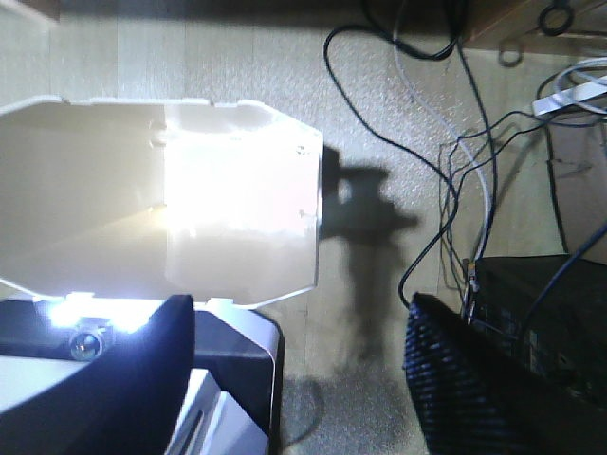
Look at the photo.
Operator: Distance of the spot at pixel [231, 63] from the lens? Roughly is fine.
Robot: approximately 34 in
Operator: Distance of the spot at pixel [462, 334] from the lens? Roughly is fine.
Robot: approximately 4 in
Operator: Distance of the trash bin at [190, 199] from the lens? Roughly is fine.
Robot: approximately 33 in
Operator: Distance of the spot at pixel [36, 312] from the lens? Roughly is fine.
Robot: approximately 31 in
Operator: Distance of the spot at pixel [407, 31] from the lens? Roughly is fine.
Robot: approximately 34 in
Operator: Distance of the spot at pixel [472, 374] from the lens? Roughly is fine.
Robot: approximately 3 in
